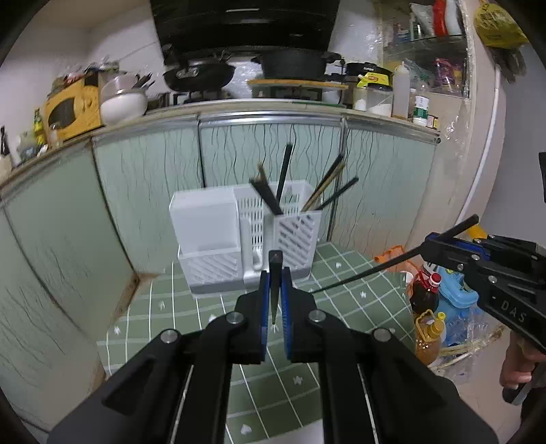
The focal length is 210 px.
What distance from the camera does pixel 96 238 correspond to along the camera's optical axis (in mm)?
592

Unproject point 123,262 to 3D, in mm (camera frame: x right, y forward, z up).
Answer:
(-683, 774, -165)

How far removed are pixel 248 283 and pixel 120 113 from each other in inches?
26.41

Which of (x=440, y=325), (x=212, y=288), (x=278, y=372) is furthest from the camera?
(x=440, y=325)

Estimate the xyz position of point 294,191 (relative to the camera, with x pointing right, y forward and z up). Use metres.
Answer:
(0.040, 0.387, 0.064)

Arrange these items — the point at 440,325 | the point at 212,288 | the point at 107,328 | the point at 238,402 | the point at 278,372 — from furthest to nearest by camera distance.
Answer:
the point at 107,328 > the point at 440,325 > the point at 212,288 > the point at 278,372 > the point at 238,402

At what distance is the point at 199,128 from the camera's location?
0.556 metres

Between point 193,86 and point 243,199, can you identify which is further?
point 193,86

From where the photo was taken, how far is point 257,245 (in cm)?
36.5

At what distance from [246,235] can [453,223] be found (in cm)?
78.9

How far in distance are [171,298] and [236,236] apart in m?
0.192

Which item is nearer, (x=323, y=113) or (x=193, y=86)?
(x=323, y=113)

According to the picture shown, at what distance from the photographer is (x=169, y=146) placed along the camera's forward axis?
573mm

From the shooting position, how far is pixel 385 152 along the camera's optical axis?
0.615 m

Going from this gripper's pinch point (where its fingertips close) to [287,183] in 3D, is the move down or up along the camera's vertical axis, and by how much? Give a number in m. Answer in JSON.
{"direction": "up", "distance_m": 0.113}

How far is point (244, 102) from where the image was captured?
1.846ft

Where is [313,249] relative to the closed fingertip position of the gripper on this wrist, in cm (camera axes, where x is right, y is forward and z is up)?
(7.3, 24.0, -0.6)

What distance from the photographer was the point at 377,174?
2.156ft

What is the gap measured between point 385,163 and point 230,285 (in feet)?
2.076

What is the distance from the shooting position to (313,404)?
0.688ft

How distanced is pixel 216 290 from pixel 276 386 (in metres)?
0.202

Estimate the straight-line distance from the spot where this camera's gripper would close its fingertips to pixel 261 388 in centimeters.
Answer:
22.0

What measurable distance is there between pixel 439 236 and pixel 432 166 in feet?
2.551

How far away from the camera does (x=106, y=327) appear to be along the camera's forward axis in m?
0.569

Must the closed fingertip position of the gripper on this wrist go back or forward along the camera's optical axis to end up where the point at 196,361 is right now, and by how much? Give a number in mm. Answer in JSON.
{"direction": "back", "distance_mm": 77}

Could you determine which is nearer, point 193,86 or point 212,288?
point 212,288

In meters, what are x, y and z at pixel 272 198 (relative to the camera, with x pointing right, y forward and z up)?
(-0.001, 0.278, 0.036)
